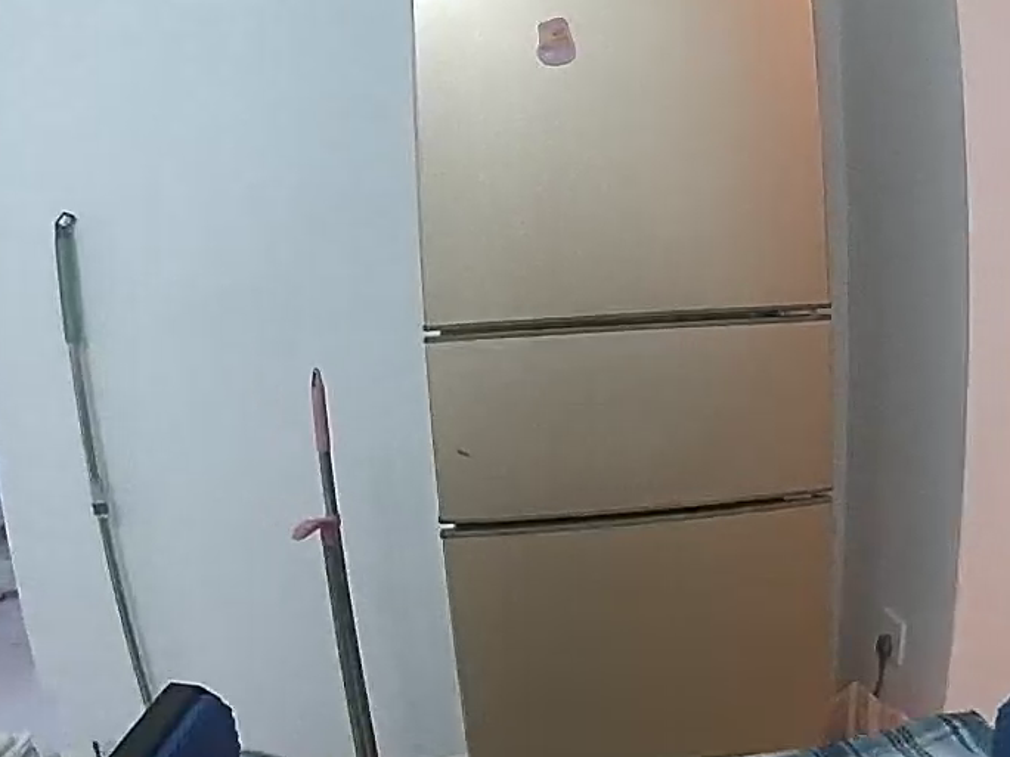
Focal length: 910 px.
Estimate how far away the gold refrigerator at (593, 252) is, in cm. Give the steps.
Real size ≈ 51.1 cm
Opposite edges: (423, 260), (824, 243)
Size in pixels = √((824 - 423)² + (260 - 243)²) = 401 px
Depth = focal length × real size / size in pixels = 910 × 51.1 / 401 = 116.0 cm
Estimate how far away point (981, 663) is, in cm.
139.5
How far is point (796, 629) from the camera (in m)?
1.227
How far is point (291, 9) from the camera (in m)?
1.447
